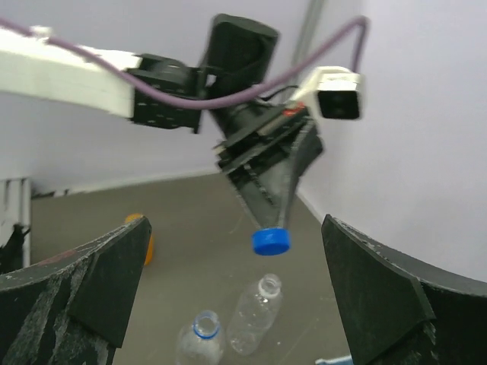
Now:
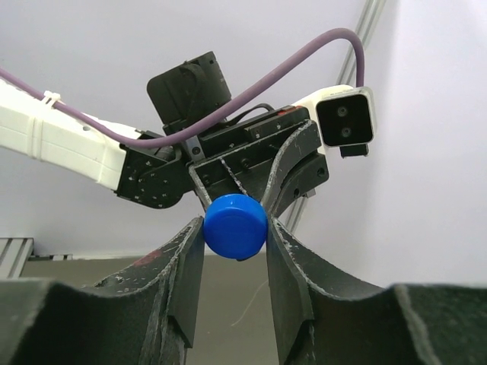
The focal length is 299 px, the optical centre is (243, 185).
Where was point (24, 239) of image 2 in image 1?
[22, 180]
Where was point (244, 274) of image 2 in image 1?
hidden
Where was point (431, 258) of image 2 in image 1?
[398, 161]
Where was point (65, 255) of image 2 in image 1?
[66, 190]
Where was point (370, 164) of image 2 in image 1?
hidden
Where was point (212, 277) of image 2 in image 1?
[206, 195]
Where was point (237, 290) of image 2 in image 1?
[231, 204]
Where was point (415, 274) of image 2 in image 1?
[384, 176]
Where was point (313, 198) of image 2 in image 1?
hidden
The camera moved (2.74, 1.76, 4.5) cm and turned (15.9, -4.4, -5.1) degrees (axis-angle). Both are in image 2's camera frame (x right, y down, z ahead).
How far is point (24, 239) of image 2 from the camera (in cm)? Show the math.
In image 1: (22, 180)
Lens distortion: small
Corrected for the turn = (22, 180) rotated by (-15.9, 4.4, 5.1) degrees = (48, 244)
Disparity in x = 48 - 24 = 24 px
Pixels from centre = 48 - 243 = -195 px
Depth = (focal length × move right - pixels from centre × move ahead) / disparity = (299 × 2.74 - (-195) × 4.5) / 24 = (819.26 - (-877.5)) / 24 = 1696.76 / 24 = 70.7 cm
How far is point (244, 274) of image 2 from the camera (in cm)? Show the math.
In image 1: hidden, so can't triangulate
Estimated depth ≈ 82.1 cm
